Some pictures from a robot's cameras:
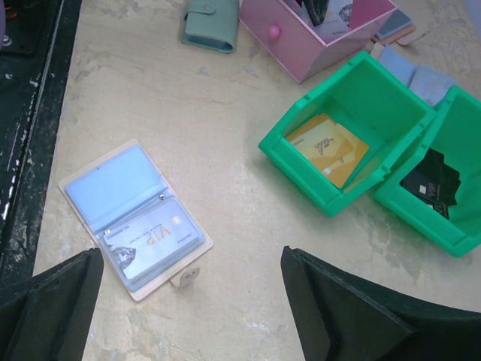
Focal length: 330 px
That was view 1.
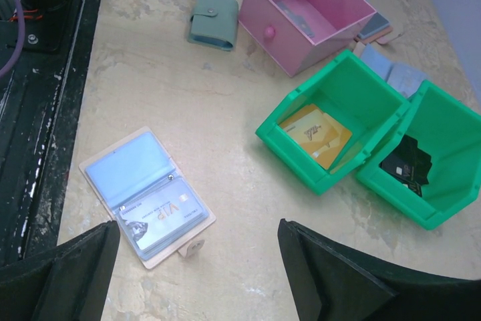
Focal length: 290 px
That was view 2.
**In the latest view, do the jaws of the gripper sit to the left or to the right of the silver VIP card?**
right

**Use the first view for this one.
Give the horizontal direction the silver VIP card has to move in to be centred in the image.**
right

